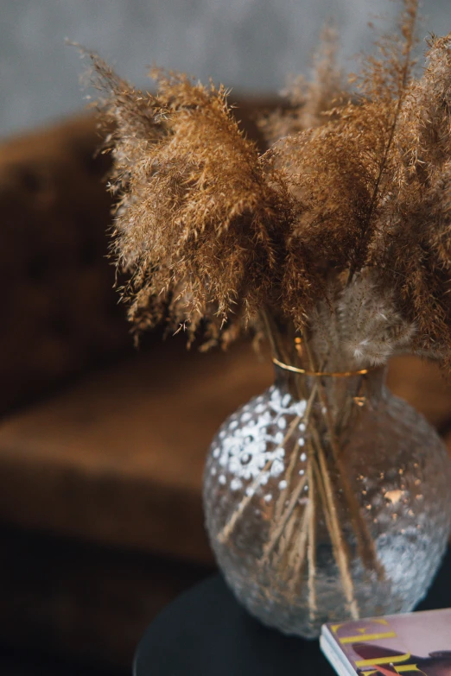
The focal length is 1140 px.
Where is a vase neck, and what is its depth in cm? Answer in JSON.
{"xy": [332, 383], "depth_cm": 97.5}
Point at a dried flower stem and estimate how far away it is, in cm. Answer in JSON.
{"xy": [336, 532], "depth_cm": 97.7}
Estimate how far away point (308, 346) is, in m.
0.958
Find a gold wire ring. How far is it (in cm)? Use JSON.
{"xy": [321, 373], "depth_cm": 97.2}
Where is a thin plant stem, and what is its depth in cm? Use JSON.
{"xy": [346, 487], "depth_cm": 97.4}
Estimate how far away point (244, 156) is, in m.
0.844
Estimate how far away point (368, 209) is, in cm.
86.7
